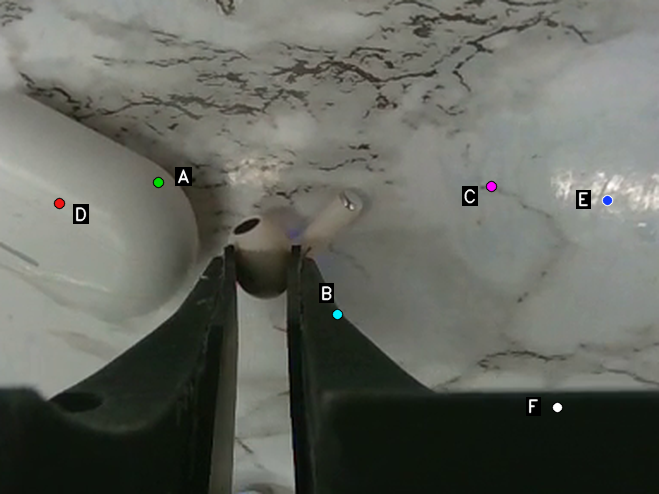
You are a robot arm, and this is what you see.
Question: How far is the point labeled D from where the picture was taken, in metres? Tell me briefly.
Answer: The camera is 0.137 m from the point labeled D.

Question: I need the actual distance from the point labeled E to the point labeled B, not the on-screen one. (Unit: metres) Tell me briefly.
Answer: 0.066 m

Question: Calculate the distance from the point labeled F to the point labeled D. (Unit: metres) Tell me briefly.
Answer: roughly 0.124 m

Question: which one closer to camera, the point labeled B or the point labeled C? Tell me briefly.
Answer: I'd say the point labeled B.

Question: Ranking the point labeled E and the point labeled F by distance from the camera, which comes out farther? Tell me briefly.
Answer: The point labeled E is farther.

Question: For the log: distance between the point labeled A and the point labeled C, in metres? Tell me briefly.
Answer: ~0.071 m

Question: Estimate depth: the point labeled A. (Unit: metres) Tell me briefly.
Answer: It's 0.143 m away.

